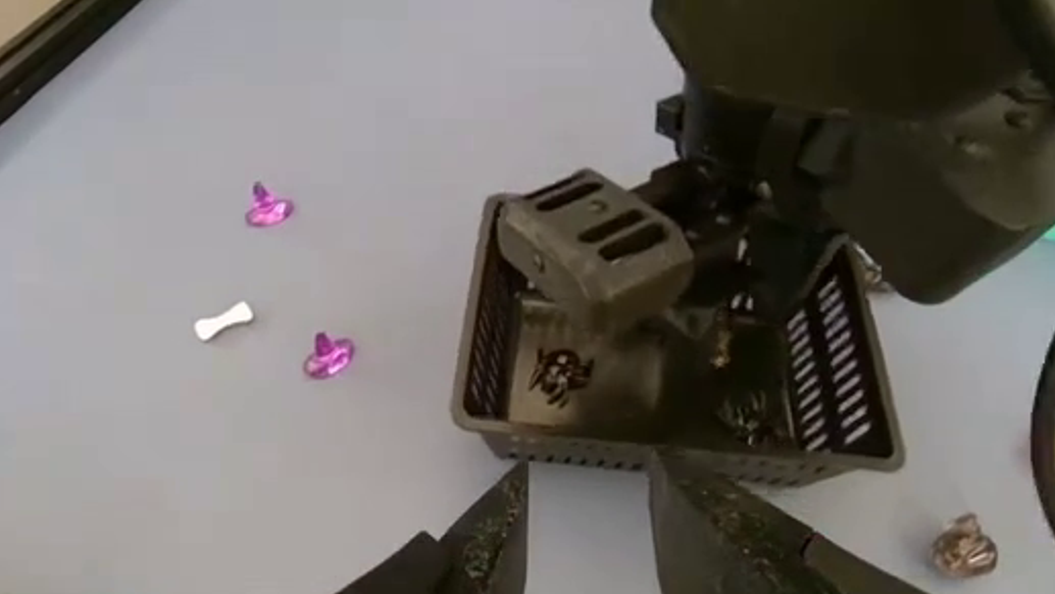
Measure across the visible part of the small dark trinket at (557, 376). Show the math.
Physical size ≈ 2.3 cm
Opposite edges: (535, 371), (586, 383)
Apparent size = √((586 - 535)² + (383 - 371)²) = 52 px
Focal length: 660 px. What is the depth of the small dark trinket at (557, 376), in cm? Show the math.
Distance from the camera = focal length · physical size / apparent size = 660 · 2.3 / 52 = 29.2 cm
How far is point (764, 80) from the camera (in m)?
0.117
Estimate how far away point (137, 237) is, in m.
0.331
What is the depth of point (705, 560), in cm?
8.0
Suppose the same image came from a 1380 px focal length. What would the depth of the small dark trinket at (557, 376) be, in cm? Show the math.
Distance from the camera = focal length · physical size / apparent size = 1380 · 2.3 / 52 = 61.0 cm
